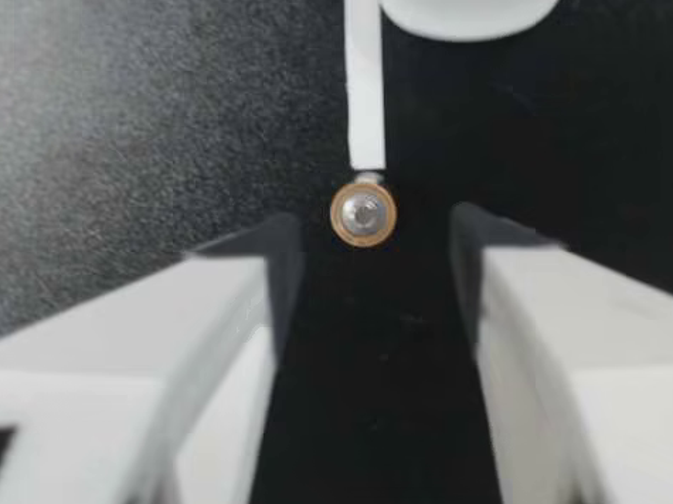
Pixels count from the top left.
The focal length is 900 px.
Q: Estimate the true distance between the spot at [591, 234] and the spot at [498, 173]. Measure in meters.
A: Best guess: 0.030 m.
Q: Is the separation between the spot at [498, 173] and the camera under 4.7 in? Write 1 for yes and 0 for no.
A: 0
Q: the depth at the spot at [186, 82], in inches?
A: Roughly 9.5 in.
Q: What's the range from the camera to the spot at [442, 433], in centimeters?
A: Somewhere near 25.1 cm.
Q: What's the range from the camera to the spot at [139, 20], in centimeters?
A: Estimated at 24.0 cm.
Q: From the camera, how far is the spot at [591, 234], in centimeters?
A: Somewhere near 24.3 cm.
